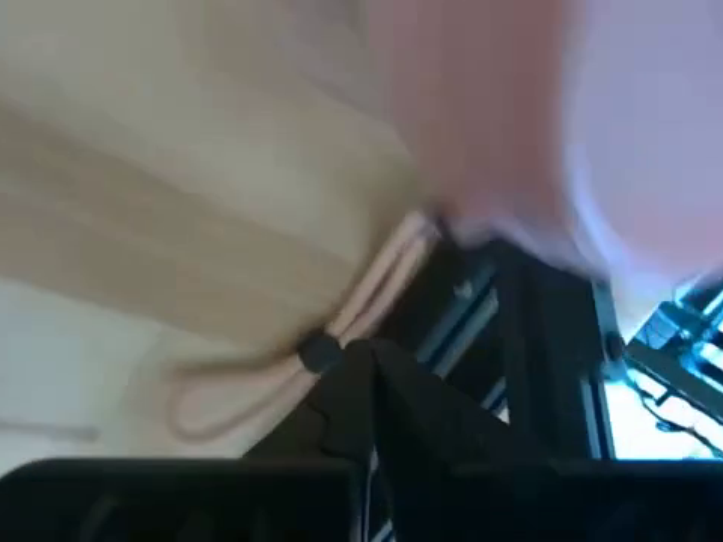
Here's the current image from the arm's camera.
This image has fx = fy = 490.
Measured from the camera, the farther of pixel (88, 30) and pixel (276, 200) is pixel (276, 200).
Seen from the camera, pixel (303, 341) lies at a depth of 16.9 cm.
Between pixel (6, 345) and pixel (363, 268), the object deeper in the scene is pixel (363, 268).
